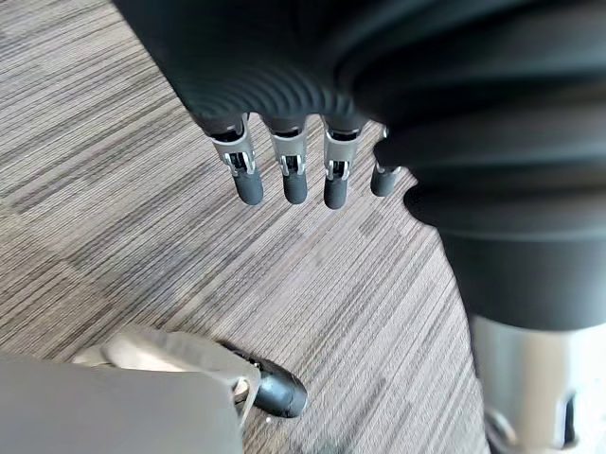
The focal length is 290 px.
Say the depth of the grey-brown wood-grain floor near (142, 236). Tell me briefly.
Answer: That's 0.484 m.
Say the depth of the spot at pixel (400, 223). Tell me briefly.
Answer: That's 0.645 m.
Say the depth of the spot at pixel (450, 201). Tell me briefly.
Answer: That's 0.061 m.
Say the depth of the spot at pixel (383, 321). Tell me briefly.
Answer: That's 0.564 m.
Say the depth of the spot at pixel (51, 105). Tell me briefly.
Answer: That's 0.492 m.
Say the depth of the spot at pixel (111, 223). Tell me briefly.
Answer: That's 0.475 m.
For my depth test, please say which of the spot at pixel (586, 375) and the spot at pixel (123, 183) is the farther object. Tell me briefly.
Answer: That would be the spot at pixel (123, 183).
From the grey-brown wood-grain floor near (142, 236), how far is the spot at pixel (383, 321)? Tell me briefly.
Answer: Roughly 0.466 m in a straight line.
